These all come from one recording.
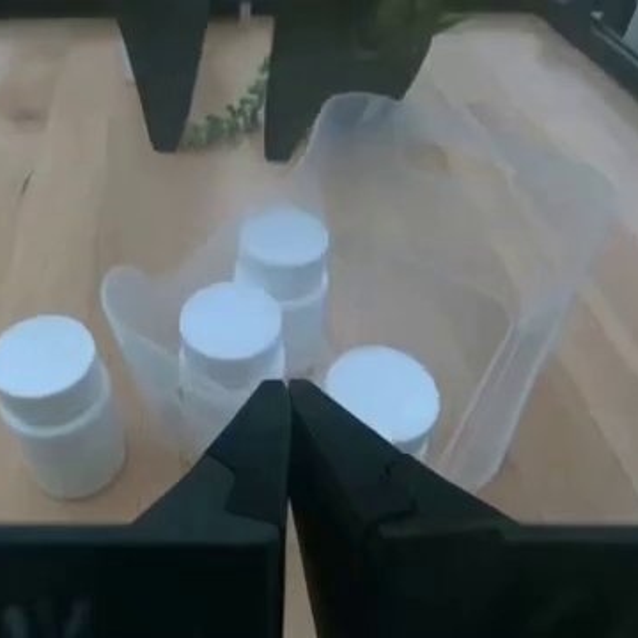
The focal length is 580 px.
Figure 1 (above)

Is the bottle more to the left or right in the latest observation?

left

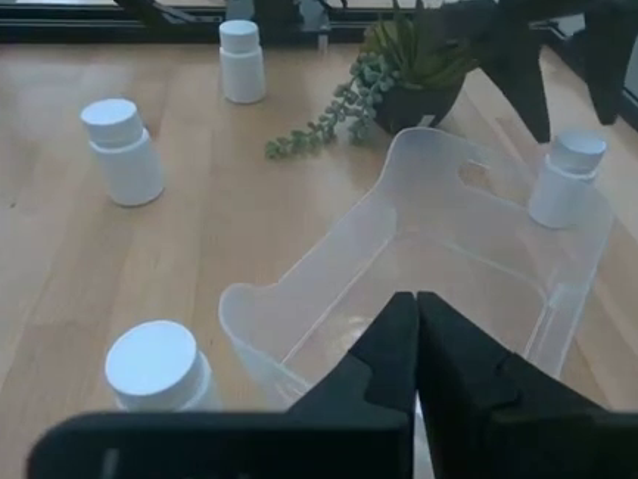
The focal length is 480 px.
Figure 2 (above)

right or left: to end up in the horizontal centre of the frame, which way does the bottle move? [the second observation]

right

